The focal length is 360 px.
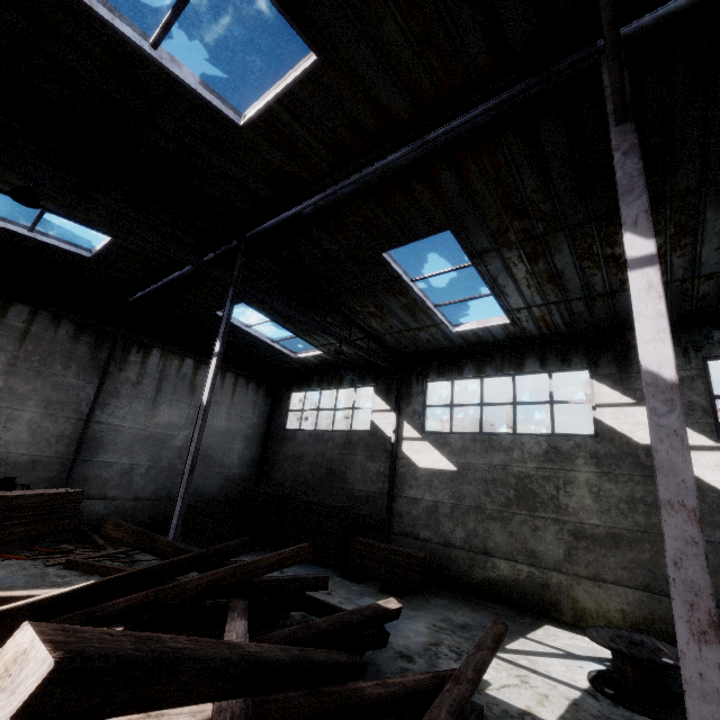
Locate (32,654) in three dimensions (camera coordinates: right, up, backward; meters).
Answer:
(-1.18, -1.06, -1.30)

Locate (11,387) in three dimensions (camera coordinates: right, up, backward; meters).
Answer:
(-11.25, -0.89, -11.63)

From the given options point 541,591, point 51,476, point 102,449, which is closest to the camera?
point 541,591

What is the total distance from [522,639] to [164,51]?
42.0ft

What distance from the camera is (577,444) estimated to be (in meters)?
10.4

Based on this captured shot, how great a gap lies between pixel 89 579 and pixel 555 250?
13.3 metres

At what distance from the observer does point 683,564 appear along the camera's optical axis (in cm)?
281

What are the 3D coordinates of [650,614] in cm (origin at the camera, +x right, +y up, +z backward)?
(680, -596, -841)

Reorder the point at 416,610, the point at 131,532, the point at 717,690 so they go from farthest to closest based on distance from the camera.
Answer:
the point at 416,610 > the point at 131,532 > the point at 717,690

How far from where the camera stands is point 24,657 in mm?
1296

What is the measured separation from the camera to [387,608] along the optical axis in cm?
599

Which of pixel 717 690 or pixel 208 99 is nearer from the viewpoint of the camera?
pixel 717 690

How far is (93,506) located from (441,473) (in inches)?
493

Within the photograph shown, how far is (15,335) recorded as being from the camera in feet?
38.8

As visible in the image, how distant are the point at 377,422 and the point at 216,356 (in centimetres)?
810

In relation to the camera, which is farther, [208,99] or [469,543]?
[469,543]

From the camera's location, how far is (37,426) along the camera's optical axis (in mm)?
12023

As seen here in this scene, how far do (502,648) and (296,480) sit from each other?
1107cm

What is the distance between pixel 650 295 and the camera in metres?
3.49

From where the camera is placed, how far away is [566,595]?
31.1 ft

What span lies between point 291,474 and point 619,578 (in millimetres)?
12662

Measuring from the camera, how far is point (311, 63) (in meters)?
5.11

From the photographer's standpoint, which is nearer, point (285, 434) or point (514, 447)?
point (514, 447)
